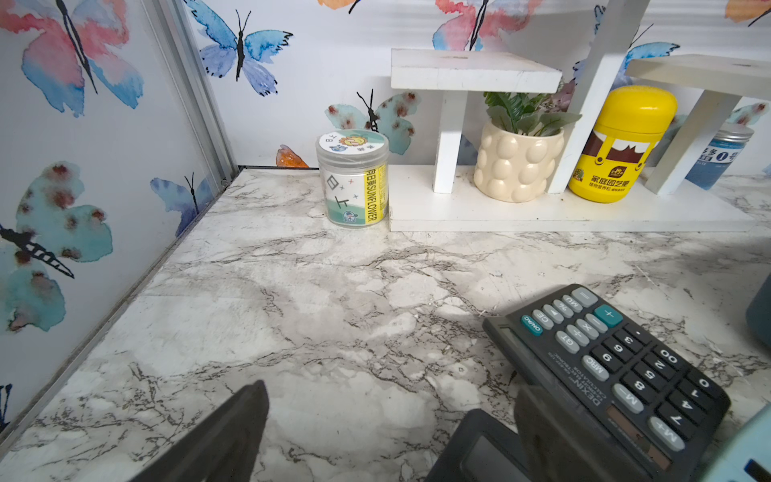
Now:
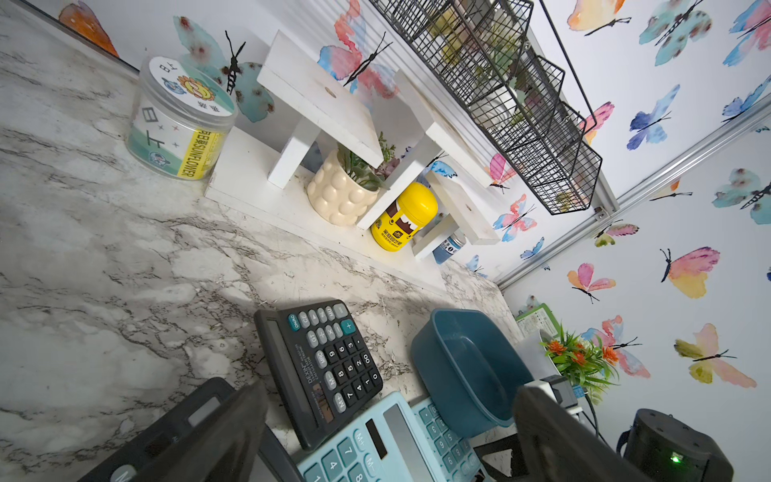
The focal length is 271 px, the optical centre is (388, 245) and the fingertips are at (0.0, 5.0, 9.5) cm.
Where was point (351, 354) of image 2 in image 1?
[638, 354]
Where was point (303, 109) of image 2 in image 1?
[442, 82]
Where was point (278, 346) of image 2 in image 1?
[529, 358]
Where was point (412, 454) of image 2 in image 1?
out of view
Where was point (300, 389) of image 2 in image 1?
[585, 414]
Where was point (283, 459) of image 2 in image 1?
out of view
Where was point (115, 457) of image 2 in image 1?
out of view
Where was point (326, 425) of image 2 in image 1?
[664, 474]
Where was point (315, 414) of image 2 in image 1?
[633, 453]
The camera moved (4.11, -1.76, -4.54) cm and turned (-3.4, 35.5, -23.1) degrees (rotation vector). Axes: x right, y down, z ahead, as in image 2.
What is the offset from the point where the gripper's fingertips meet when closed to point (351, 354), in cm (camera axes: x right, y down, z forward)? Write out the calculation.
In image 1: (638, 354)
Lens distortion: small, but non-square pixels can throw off triangulation
Depth by eye: about 32.1 cm
Right of the camera: about -4.5 cm
Down from the camera: about 12.1 cm
Offset = (right, down, depth) - fingertips = (-4.5, 12.1, 32.1) - (0.0, 5.0, 9.5) = (-4.5, 7.1, 22.6) cm
Between the fingers? no
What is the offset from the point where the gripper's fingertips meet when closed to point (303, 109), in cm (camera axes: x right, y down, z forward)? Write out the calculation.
In image 1: (442, 82)
Lens distortion: small
Without the rotation = (442, 82) rotated by (3.4, -35.5, 23.1) degrees = (339, 61)
Parallax in y = 61 - 109 = -48 px
Pixels from centre = 61 - 245 = -184 px
Depth = (focal length * move down - pixels from centre * move ahead) / parallax = (271 * (-1.76) - (-184) * (-4.54)) / (-48) = (-476.96 - 835.36) / (-48) = -1312.32 / (-48) = 27.3 cm
Right of the camera: about -8.7 cm
Down from the camera: about -12.9 cm
Offset = (right, down, depth) - fingertips = (-8.7, -12.9, 27.3) - (0.0, 5.0, 9.5) = (-8.7, -17.9, 17.8) cm
Between the fingers? no
